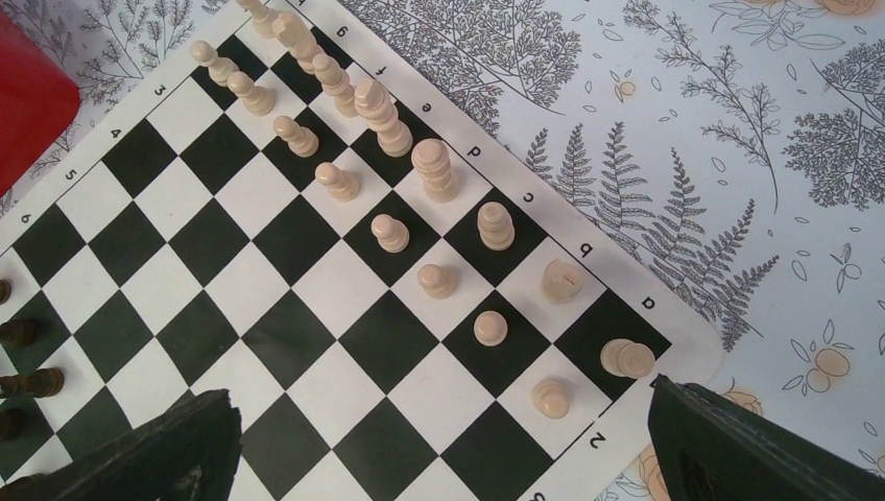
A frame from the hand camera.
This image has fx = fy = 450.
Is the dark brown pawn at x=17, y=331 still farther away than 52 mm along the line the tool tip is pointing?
yes
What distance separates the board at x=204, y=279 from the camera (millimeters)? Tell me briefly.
The depth of the board is 244 mm.
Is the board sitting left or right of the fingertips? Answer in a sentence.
To reach the board, the hand has to go left.
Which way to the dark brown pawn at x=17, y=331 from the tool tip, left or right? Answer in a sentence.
Relative to the end effector, the dark brown pawn at x=17, y=331 falls on the left.
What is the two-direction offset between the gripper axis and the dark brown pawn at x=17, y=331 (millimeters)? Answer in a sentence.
Move the gripper 244 mm to the left and 74 mm down.
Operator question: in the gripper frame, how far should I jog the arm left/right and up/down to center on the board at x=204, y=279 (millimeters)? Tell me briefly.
Shift 137 mm to the left and 45 mm down.
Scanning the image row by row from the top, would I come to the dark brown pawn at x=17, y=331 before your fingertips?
Yes.
